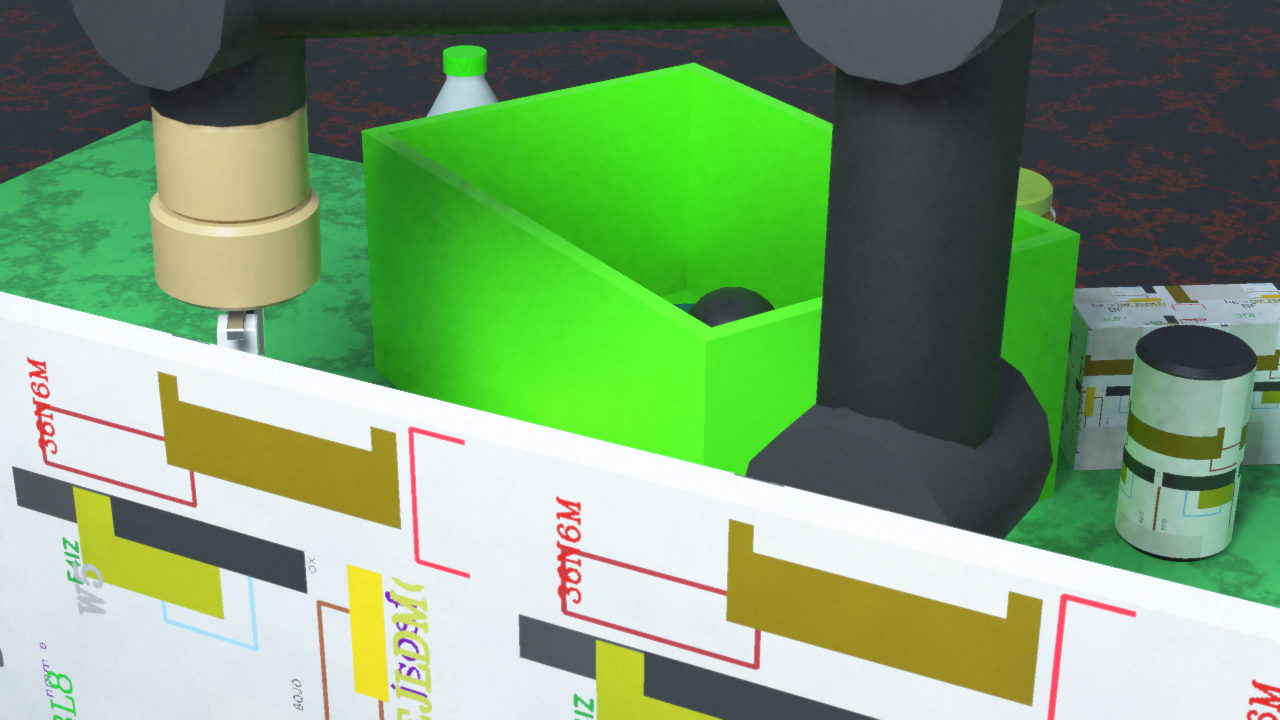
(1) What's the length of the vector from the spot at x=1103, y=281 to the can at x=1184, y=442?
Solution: approx. 200.9 cm
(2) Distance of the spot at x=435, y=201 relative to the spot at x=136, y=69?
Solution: approx. 32.4 cm
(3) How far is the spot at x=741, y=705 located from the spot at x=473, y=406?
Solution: approx. 53.7 cm
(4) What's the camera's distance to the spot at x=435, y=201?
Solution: approx. 127.7 cm
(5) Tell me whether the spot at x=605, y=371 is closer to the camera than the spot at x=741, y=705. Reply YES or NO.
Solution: NO
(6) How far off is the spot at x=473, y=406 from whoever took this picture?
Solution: approx. 130.1 cm
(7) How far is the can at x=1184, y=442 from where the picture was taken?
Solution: approx. 115.6 cm
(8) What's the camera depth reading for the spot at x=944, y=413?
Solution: approx. 84.8 cm
